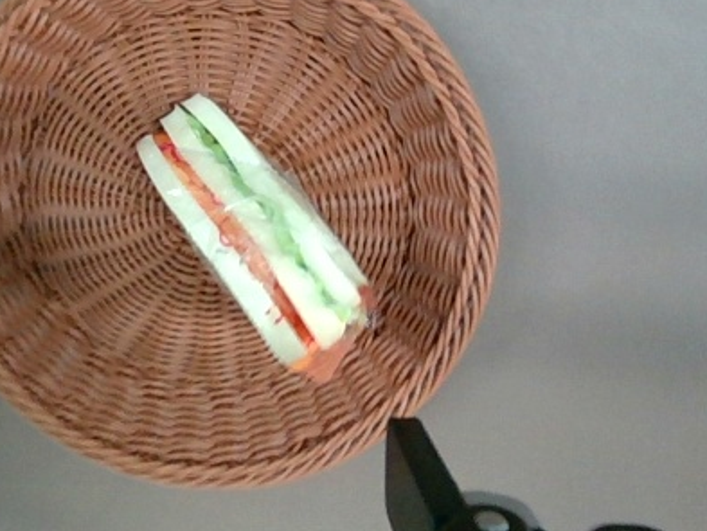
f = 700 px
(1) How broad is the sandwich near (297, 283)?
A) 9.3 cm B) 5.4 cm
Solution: B
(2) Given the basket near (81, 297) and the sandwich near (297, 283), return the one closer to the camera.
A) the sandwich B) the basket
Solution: A
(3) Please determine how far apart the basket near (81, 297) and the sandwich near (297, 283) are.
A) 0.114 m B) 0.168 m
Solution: B
